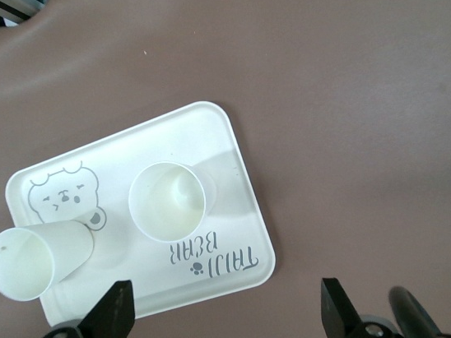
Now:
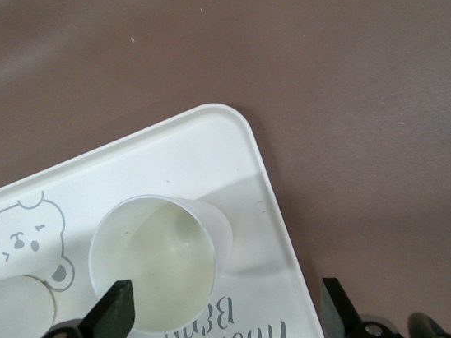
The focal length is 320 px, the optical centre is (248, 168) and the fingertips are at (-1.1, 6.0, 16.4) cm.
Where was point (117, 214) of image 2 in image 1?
[144, 173]
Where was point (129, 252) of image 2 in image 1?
[150, 199]
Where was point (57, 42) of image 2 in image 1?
[90, 53]
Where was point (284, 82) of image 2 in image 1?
[252, 87]
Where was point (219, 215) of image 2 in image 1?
[208, 176]
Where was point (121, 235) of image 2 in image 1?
[145, 188]
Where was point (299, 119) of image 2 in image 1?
[262, 112]
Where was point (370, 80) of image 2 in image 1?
[309, 86]
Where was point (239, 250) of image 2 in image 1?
[220, 200]
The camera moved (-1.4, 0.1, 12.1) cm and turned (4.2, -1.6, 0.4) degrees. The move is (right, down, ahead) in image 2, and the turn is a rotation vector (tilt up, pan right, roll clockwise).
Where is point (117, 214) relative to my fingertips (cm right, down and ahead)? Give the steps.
Same point in image 1: (144, 173)
Lens distortion: small
Without the rotation = (144, 173) rotated by (-4.2, 1.6, -0.4) degrees = (154, 197)
Disparity in x = 154 - 117 = 37 px
Pixels from centre = 154 - 248 = -94 px
Depth = (focal length * move right - pixels from centre * move ahead) / disparity = (320 * (-1.4) - (-94) * 12.1) / 37 = (-448 - (-1137.4)) / 37 = 689.4 / 37 = 18.6 cm
Right of the camera = (x - centre x) * depth / focal length = (117 - 248) * 18.6 / 320 = -7.6 cm
Down from the camera = (y - centre y) * depth / focal length = (214 - 168) * 18.6 / 320 = 2.7 cm
From the fingertips = (right, down, depth) - fingertips = (-7.6, 2.7, 18.6) - (-1.1, 6.0, 16.4) = (-6.5, -3.3, 2.2) cm
Between the fingers? no
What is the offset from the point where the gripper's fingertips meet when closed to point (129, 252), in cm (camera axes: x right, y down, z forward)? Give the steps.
Same point in image 1: (150, 199)
Lens distortion: small
Without the rotation = (150, 199) rotated by (-4.2, 1.6, -0.4) degrees = (159, 223)
Disparity in x = 159 - 129 = 30 px
Pixels from centre = 159 - 248 = -89 px
Depth = (focal length * move right - pixels from centre * move ahead) / disparity = (320 * (-1.4) - (-89) * 12.1) / 30 = (-448 - (-1076.9)) / 30 = 628.9 / 30 = 21.0 cm
Right of the camera = (x - centre x) * depth / focal length = (129 - 248) * 21.0 / 320 = -7.8 cm
Down from the camera = (y - centre y) * depth / focal length = (252 - 168) * 21.0 / 320 = 5.5 cm
From the fingertips = (right, down, depth) - fingertips = (-7.8, 5.5, 21.0) - (-1.1, 6.0, 16.4) = (-6.7, -0.5, 4.6) cm
Between the fingers? no
